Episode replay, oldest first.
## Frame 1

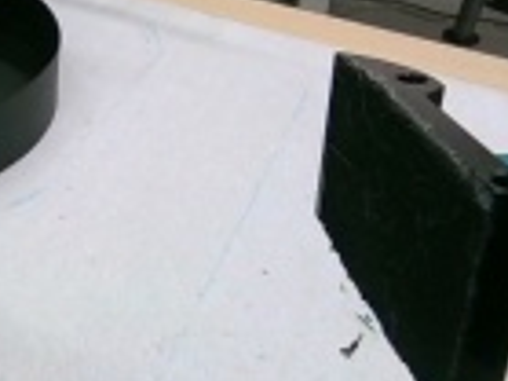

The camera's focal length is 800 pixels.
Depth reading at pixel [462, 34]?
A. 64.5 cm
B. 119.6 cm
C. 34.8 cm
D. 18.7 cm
B.
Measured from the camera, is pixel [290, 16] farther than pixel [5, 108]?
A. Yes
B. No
A.
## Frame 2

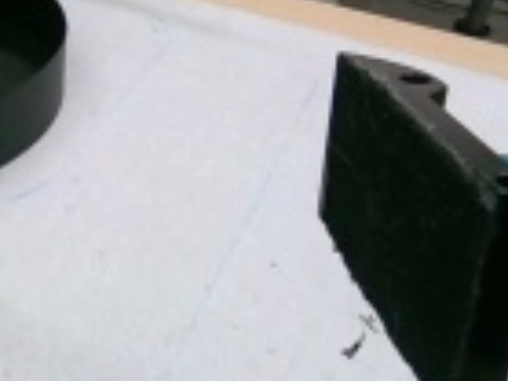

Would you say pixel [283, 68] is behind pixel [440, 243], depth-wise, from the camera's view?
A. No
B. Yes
B.
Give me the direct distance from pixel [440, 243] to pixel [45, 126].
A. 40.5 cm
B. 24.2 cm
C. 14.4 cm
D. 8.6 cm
B.
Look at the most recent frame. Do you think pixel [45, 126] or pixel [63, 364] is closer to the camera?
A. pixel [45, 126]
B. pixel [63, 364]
B.
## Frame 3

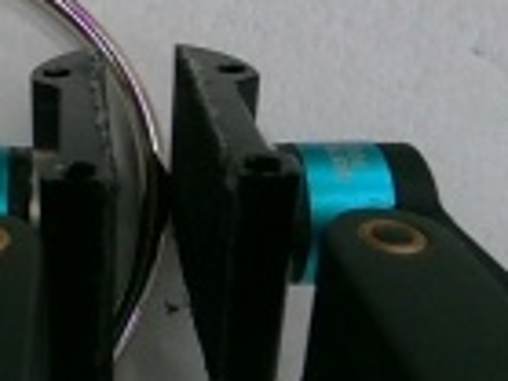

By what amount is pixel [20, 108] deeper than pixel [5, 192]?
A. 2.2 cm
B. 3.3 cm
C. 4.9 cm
B.
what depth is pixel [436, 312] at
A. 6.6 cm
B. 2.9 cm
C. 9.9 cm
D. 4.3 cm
A.
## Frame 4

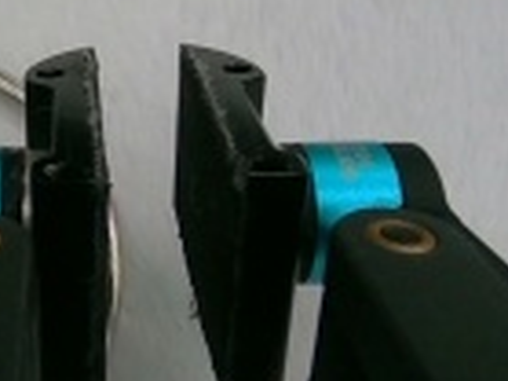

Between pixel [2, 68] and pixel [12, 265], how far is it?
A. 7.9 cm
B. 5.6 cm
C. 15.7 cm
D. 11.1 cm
A.
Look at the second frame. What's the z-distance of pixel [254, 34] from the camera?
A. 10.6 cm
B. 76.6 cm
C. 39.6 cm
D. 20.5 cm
C.
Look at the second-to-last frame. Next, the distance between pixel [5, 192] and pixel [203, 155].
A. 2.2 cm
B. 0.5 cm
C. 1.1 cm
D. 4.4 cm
A.
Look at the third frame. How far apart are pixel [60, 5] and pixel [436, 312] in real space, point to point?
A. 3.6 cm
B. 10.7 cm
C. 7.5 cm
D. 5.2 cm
C.
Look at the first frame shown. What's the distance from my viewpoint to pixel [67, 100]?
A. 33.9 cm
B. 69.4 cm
A.
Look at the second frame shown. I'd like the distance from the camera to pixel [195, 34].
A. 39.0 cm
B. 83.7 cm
A.
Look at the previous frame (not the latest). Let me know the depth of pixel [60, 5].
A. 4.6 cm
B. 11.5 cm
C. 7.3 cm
B.
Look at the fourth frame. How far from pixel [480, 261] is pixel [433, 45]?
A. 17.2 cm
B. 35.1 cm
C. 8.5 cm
C.
